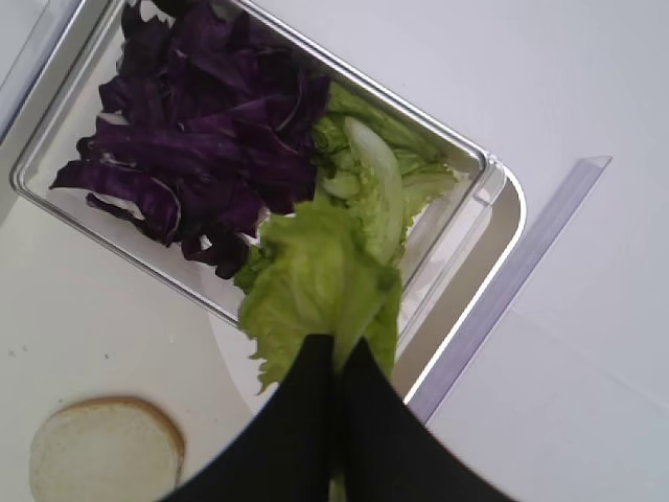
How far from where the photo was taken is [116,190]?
0.283 metres

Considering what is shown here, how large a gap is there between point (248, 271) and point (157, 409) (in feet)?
0.329

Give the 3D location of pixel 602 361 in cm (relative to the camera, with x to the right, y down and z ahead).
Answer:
(15.2, 7.2, 29.5)

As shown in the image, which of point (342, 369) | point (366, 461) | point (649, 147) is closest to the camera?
point (366, 461)

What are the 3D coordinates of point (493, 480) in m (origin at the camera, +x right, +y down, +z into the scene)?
(0.092, 0.144, 0.302)

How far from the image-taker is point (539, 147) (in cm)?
28.5

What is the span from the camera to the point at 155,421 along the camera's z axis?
0.288m

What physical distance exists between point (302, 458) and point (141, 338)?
9.97 inches

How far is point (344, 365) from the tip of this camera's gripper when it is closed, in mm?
20

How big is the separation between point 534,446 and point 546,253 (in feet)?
0.370

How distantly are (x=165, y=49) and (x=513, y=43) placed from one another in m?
0.184

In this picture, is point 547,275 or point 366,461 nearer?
point 366,461

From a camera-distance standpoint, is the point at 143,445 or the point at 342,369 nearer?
the point at 342,369

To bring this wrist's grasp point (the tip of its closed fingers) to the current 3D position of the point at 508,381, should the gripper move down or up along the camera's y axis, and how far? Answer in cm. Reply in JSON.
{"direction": "down", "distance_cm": 5.1}

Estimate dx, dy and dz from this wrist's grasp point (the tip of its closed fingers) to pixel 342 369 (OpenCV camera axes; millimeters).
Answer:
(1, -7, -19)

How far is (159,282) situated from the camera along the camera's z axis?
0.969 ft

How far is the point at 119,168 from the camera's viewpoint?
27.7 cm

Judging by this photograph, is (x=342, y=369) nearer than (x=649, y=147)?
Yes

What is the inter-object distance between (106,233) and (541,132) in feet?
0.827

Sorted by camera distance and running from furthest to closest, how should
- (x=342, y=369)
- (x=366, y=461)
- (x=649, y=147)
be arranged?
(x=649, y=147) → (x=342, y=369) → (x=366, y=461)

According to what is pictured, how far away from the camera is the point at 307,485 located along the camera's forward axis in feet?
0.212

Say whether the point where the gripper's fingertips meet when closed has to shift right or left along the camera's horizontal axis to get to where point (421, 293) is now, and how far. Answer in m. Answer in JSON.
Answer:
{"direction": "right", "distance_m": 0.049}

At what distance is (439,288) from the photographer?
11.48 inches

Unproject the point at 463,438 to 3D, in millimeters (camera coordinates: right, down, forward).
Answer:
(74, 119, 300)

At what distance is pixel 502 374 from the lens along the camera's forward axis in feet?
0.972

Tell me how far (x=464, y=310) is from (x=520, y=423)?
8.1 cm

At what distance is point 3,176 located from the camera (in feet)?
0.926
